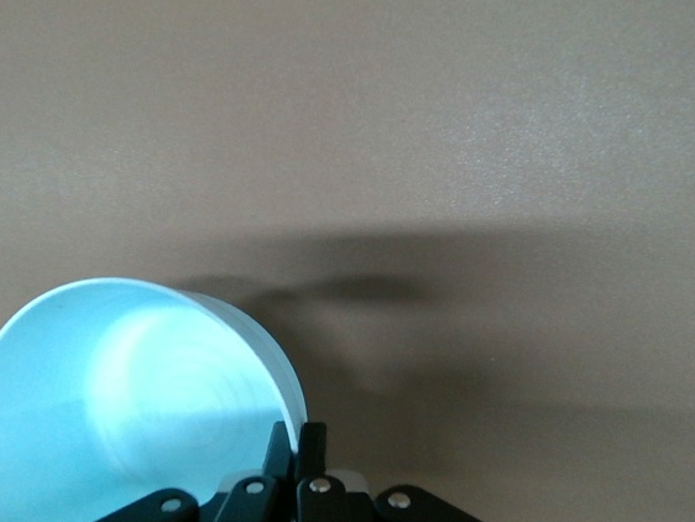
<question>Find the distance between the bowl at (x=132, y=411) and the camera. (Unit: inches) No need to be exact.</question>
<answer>roughly 7 in</answer>
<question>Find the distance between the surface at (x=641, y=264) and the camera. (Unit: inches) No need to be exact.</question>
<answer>roughly 7 in</answer>
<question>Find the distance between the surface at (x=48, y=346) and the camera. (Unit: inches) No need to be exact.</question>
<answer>roughly 6 in</answer>
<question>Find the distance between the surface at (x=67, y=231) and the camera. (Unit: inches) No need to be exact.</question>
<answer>roughly 9 in</answer>
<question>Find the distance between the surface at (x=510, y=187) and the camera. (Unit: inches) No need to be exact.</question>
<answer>roughly 7 in</answer>
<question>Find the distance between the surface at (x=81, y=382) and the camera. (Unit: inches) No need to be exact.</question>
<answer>roughly 7 in</answer>
